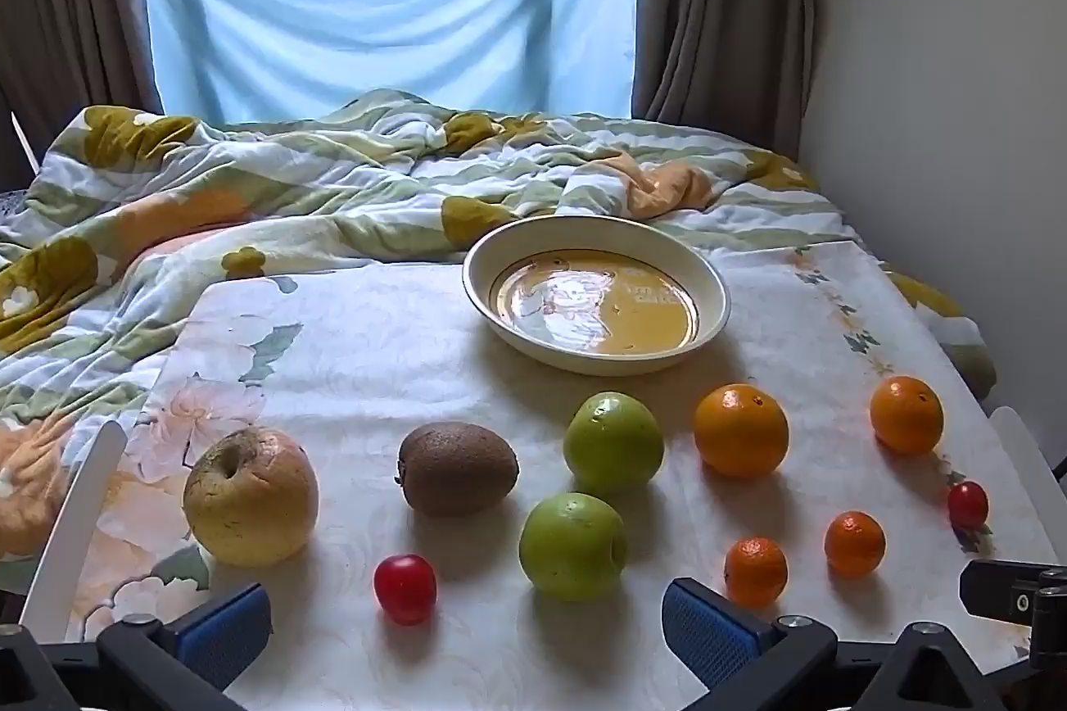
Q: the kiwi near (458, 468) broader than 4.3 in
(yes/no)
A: No
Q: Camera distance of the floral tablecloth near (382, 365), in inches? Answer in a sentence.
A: I'd estimate 16.1 in.
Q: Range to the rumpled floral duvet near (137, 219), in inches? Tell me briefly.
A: Looks like 33.2 in.
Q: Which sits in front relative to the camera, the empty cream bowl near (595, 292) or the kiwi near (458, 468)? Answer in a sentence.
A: The kiwi sits closer.
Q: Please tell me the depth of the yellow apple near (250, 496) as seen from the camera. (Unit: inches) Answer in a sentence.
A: The yellow apple near (250, 496) sits about 10.5 in away.
